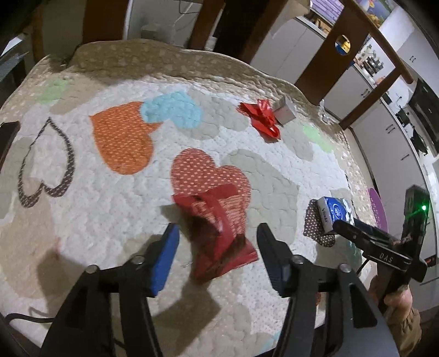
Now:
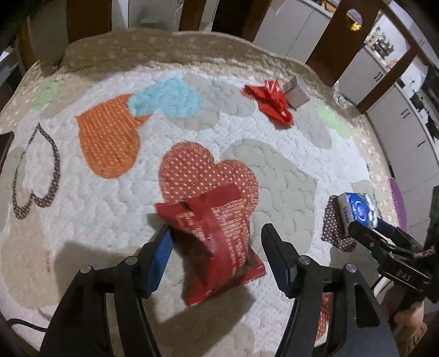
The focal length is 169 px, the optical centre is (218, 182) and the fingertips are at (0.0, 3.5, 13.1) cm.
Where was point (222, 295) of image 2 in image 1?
[223, 276]
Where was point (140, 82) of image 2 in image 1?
[148, 92]
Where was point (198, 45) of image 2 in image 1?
[202, 63]
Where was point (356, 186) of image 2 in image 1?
[335, 193]
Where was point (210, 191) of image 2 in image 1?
[212, 189]
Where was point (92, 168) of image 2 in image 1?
[108, 164]
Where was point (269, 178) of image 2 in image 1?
[259, 182]
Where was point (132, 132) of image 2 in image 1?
[145, 136]
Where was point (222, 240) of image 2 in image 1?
[226, 224]
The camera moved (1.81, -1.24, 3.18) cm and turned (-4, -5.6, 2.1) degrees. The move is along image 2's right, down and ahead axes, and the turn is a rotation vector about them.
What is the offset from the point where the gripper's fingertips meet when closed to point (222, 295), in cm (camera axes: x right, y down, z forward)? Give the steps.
In image 1: (223, 276)
Lens distortion: too large to triangulate
Depth by eye ≈ 11.2 cm
Right of the camera ≈ 0.3 cm
Down from the camera ≈ 8.9 cm
Offset = (right, down, depth) − fingertips = (0.3, 8.9, 11.2) − (0.0, 3.5, 13.1) = (0.3, 5.4, -1.9) cm
Between the fingers? no
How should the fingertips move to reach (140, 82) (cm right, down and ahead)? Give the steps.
In image 1: (148, 92)
Lens distortion: too large to triangulate
Depth by eye ≈ 18.8 cm
Right of the camera ≈ -11.0 cm
Down from the camera ≈ -14.0 cm
Offset = (right, down, depth) − fingertips = (-11.0, -14.0, 18.8) − (0.0, 3.5, 13.1) = (-11.0, -17.5, 5.7) cm
Between the fingers? no
